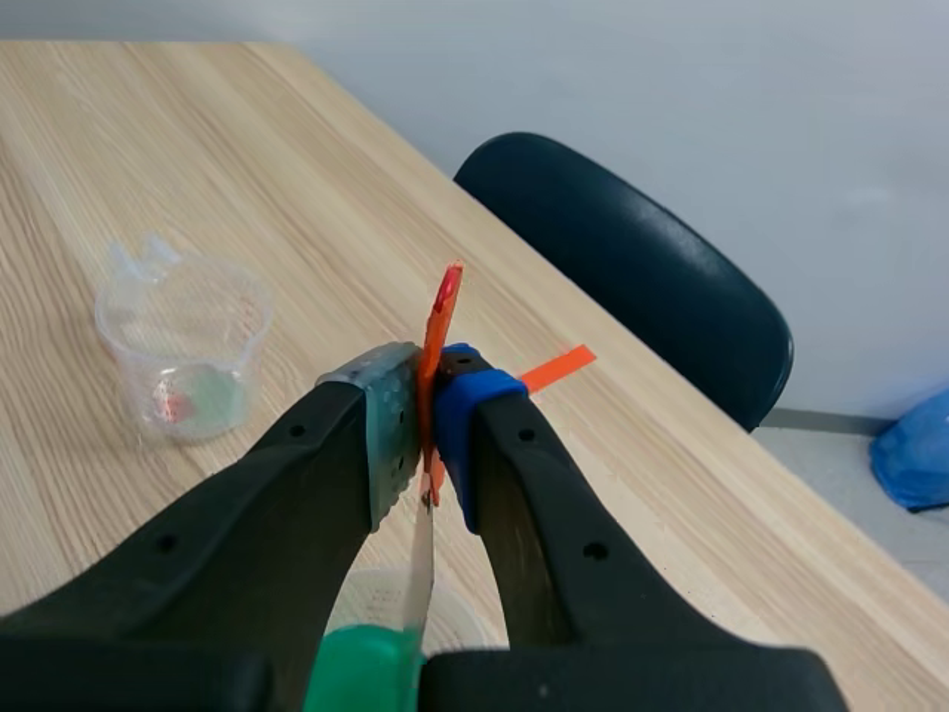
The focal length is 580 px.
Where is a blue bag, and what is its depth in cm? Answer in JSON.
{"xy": [911, 453], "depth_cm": 162.1}
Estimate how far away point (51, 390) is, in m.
0.365
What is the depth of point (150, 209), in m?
0.507
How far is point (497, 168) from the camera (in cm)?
68.0
